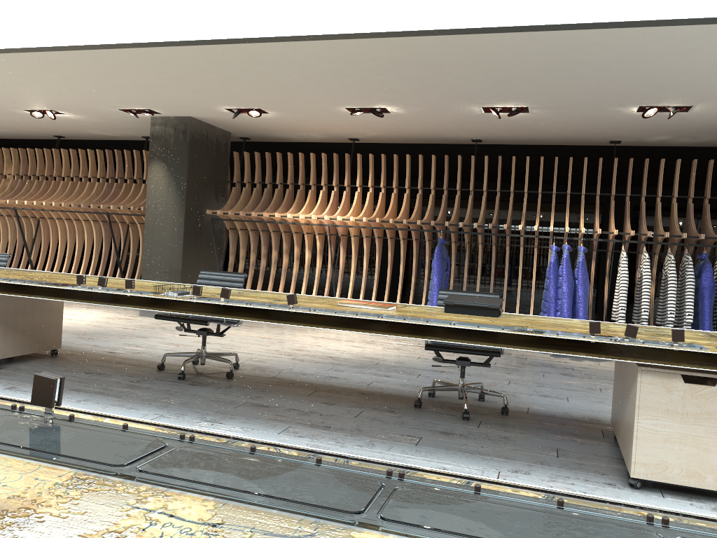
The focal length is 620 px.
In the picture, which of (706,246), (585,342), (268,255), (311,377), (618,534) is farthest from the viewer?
(268,255)

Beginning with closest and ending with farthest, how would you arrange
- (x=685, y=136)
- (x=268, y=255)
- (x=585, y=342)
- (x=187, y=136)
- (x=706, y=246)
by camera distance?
(x=585, y=342) < (x=706, y=246) < (x=685, y=136) < (x=187, y=136) < (x=268, y=255)

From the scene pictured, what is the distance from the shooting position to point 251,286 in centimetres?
1583

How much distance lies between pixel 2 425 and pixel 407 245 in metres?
14.8

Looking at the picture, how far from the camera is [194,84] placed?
6649 mm

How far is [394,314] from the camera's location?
376 cm

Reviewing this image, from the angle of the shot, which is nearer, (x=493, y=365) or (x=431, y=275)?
(x=493, y=365)

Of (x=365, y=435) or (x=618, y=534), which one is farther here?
(x=365, y=435)

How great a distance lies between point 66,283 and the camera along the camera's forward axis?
448cm

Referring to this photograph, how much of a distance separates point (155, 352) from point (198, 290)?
2499mm

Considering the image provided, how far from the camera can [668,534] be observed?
2.95ft

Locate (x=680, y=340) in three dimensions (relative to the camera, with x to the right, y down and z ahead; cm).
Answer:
(159, 41, 307)

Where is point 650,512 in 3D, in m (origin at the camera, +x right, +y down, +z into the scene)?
(0.47, 0.41, 1.00)

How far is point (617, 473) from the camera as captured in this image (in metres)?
3.39

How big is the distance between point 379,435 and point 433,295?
13.2ft

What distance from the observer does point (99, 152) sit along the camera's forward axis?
1038 cm

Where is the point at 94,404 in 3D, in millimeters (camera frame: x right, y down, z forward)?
(-1735, 962, 4087)

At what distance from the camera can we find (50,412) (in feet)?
4.14

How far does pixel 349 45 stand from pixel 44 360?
372 centimetres

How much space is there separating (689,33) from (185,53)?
4.05 meters

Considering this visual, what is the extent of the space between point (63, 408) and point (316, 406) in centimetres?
315

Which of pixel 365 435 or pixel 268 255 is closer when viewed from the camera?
pixel 365 435

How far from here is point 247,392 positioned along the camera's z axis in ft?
15.3
